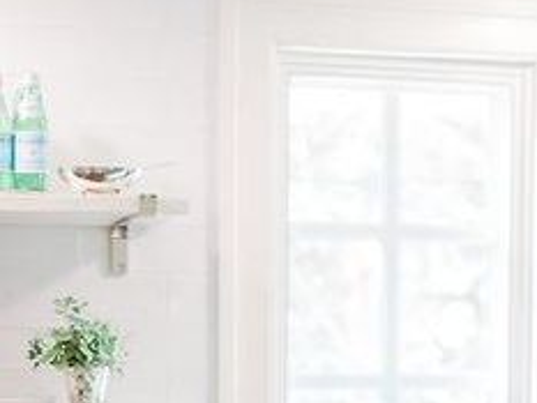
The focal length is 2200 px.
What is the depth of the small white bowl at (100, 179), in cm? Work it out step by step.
Opposite edges: (61, 179), (139, 178)
Real size ≈ 12.1 cm
Apparent size = √((139 - 61)² + (179 - 178)²) = 78 px
Depth = focal length × real size / apparent size = 2200 × 12.1 / 78 = 341.3 cm
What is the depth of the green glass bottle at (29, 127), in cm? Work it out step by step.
Opposite edges: (31, 76), (31, 191)
Real size ≈ 17.6 cm
Apparent size = 191 - 76 = 115 px
Depth = focal length × real size / apparent size = 2200 × 17.6 / 115 = 336.7 cm
